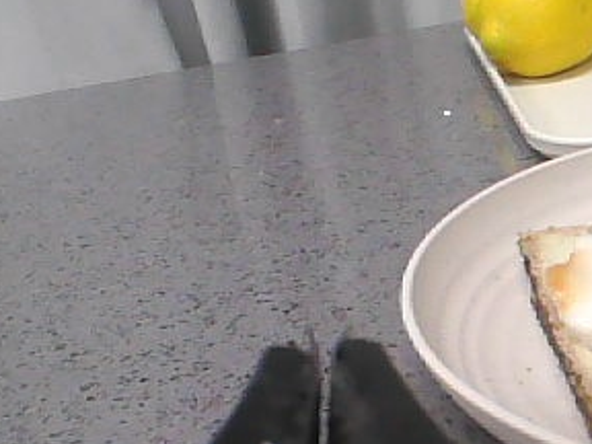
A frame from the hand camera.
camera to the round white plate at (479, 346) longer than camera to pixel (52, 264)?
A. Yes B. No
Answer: B
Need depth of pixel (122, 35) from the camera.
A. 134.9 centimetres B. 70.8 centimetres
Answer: B
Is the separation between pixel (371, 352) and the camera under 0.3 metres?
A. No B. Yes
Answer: B
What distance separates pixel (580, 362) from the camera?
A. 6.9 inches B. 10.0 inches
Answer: B
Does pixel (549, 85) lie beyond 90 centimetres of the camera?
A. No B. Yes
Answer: A
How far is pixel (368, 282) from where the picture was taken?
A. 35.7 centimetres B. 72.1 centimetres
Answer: A
